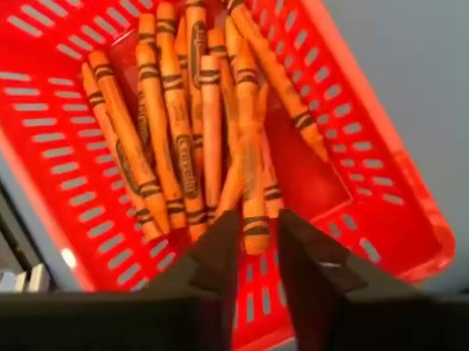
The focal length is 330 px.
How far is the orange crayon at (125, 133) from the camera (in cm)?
15.4
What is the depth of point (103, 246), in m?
0.13
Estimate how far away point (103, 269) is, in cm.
12.1
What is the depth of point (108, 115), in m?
0.15
